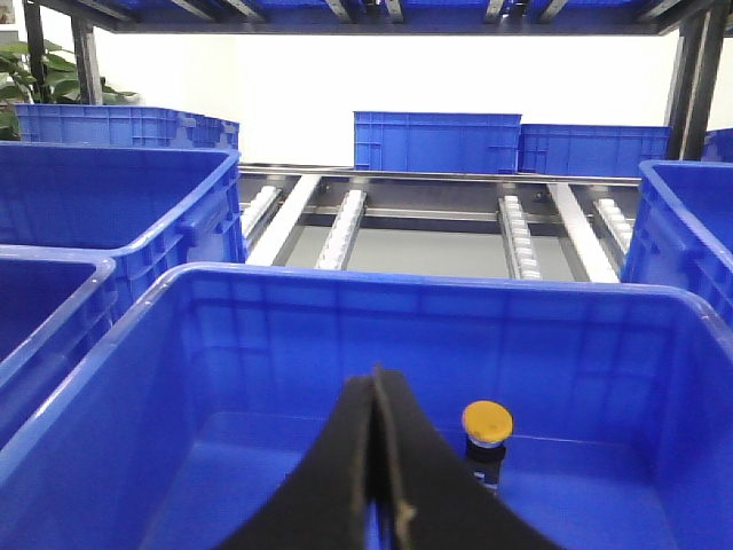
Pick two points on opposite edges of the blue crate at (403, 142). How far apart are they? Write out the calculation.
Real size ≈ 41.3 cm
Opposite edges: (356, 140), (517, 144)
Size in pixels = √((517 - 356)² + (144 - 140)²) = 161 px
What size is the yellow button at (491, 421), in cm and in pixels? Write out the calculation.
Real size ≈ 3.7 cm
Opposite edges: (463, 421), (512, 421)
Size in pixels = 512 - 463 = 49 px
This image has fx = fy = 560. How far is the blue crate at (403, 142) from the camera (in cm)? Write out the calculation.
Depth = focal length × real size / size in pixels = 560 × 41.3 / 161 = 143.7 cm
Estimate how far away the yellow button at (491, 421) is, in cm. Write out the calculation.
Depth = focal length × real size / size in pixels = 560 × 3.7 / 49 = 42.3 cm
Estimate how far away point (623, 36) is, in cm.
187.1
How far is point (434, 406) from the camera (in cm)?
51.5
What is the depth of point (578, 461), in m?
0.496
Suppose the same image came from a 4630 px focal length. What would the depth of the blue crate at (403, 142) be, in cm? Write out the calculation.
Depth = focal length × real size / size in pixels = 4630 × 41.3 / 161 = 1187.7 cm
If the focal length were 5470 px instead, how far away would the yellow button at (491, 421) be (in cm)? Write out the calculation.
Depth = focal length × real size / size in pixels = 5470 × 3.7 / 49 = 413.0 cm
